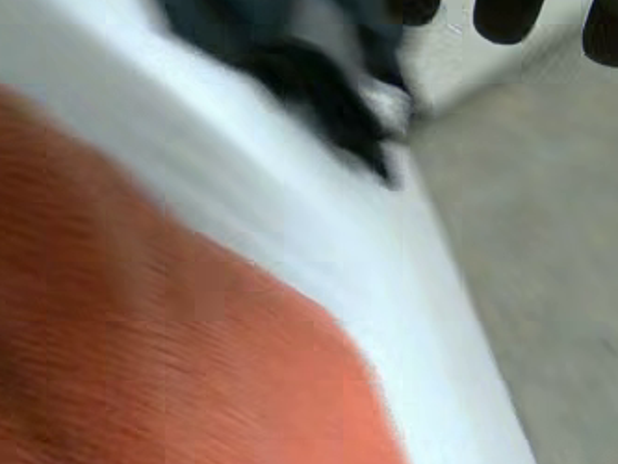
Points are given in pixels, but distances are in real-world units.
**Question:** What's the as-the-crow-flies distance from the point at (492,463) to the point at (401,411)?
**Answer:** ~14.9 cm

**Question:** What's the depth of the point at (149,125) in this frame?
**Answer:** ~34.6 cm

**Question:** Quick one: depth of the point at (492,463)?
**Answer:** ~53.6 cm

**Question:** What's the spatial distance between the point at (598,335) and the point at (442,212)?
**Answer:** ~23.1 cm

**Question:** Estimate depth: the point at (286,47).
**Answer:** ~47.9 cm

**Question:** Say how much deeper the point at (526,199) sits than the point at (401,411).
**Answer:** ~36.4 cm

